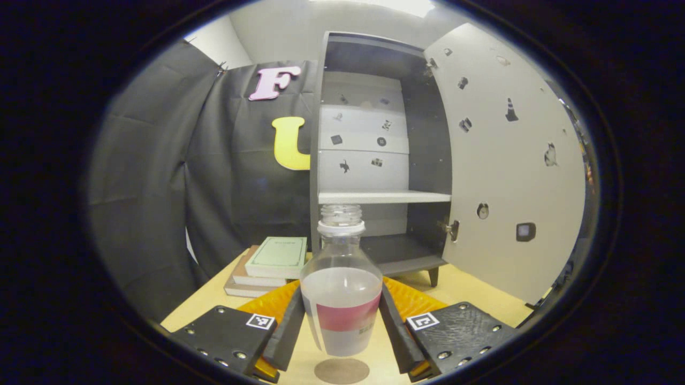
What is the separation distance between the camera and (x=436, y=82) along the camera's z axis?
1.244 ft

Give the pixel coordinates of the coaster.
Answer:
[341,371]

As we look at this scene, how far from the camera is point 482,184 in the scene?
0.948 feet

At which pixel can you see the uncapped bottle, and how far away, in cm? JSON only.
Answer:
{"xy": [341, 299], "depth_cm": 9.4}

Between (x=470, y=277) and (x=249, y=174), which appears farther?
(x=249, y=174)

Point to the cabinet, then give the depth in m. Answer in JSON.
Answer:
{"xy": [374, 160], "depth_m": 0.646}

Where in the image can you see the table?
(471,289)

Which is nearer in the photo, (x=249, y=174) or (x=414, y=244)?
(x=414, y=244)

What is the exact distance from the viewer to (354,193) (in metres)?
0.453

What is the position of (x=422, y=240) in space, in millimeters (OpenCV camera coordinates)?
(287, 189, 545)

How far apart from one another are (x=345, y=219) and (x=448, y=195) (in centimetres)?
41.5

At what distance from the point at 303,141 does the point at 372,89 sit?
0.439m

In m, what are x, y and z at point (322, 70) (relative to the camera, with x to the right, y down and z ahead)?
(-0.048, -0.346, 0.310)

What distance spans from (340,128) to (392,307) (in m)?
0.662

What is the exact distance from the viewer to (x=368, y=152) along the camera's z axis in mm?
641

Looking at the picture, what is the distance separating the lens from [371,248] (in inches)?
20.97

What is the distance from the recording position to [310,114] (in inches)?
31.45

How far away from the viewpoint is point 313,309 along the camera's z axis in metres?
0.099

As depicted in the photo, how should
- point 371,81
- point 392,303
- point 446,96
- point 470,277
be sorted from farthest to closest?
point 371,81, point 470,277, point 446,96, point 392,303

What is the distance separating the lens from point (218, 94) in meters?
0.673

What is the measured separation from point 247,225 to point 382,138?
0.770m
